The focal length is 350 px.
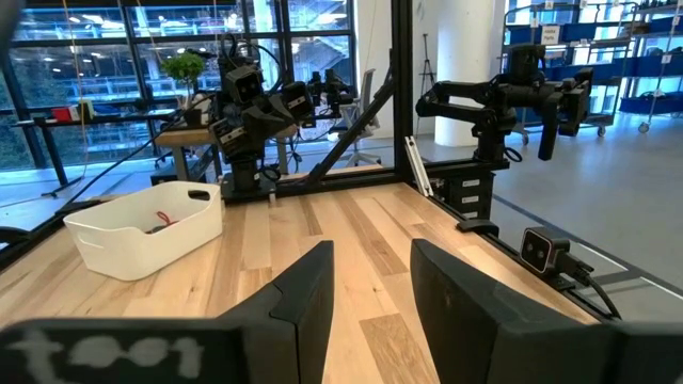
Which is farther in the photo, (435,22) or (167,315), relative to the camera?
(435,22)

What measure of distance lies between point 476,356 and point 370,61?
4.07 metres

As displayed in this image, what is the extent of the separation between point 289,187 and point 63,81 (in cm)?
435.8

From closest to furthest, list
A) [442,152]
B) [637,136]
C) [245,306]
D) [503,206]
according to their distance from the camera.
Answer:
1. [245,306]
2. [503,206]
3. [442,152]
4. [637,136]

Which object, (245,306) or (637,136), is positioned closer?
(245,306)

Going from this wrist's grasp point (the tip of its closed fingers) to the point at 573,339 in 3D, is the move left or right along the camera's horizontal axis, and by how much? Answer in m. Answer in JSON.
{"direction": "right", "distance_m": 0.019}

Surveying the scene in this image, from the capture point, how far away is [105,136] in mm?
3830

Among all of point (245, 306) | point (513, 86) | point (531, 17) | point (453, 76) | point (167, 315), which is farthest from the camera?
point (531, 17)

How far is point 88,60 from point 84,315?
4.50 meters

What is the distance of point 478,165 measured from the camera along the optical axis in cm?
85.3

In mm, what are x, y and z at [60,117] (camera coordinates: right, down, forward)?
(-2994, -819, 3612)

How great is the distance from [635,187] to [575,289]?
350.0 centimetres

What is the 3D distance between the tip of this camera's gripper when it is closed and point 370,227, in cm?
48.6

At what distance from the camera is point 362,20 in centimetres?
402.0

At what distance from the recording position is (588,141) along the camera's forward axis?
15.110 ft

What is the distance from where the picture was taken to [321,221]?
63.0 cm

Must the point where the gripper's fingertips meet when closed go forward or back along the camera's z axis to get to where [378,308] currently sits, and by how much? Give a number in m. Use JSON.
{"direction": "forward", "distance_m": 0.277}

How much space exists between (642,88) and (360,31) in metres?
3.65

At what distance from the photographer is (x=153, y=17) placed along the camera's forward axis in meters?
3.86

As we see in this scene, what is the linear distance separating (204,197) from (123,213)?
0.426 feet

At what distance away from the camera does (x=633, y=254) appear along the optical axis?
204.4cm

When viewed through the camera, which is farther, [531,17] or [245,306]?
[531,17]

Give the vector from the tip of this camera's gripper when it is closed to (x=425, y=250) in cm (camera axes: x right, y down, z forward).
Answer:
(1.3, -0.4, -1.3)

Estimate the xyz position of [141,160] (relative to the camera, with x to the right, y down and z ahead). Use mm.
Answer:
(-2443, -421, 4148)

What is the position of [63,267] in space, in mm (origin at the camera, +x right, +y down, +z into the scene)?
(-424, 109, 518)

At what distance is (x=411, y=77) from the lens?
753 millimetres

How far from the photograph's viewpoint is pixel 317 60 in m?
4.40
